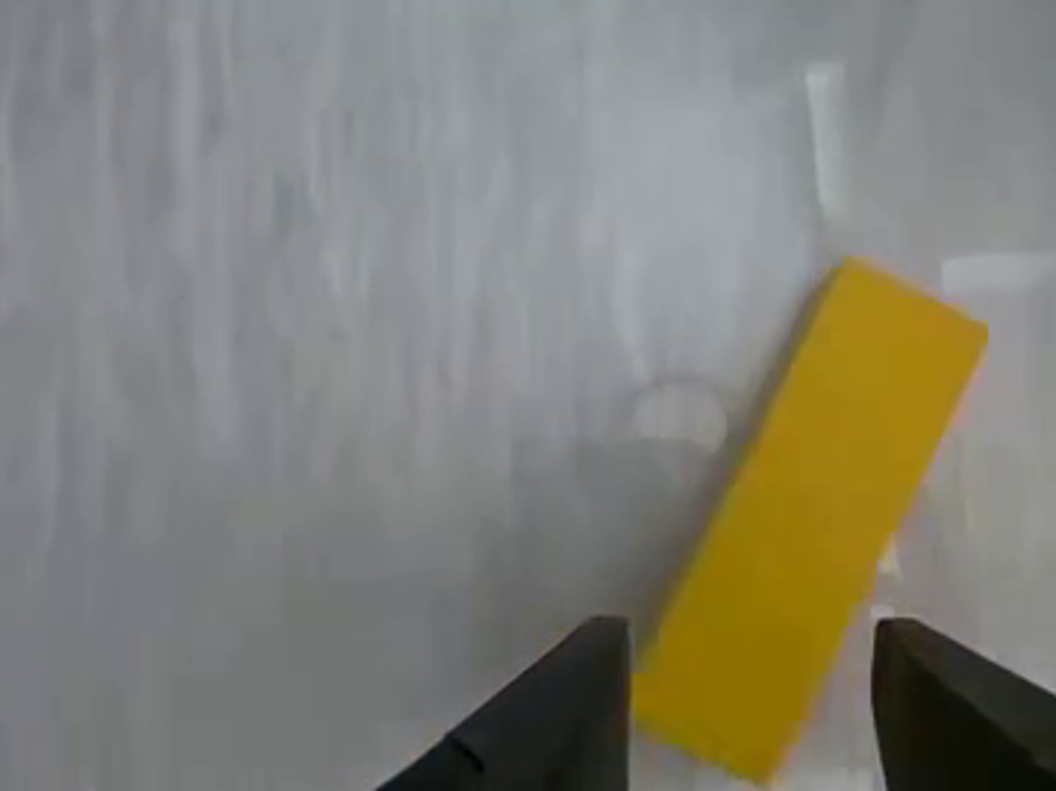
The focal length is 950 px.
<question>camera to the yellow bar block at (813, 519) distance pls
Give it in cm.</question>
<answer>13.7 centimetres</answer>
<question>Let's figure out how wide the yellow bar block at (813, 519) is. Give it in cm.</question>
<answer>2.5 centimetres</answer>
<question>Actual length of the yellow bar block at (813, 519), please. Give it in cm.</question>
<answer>7.6 centimetres</answer>
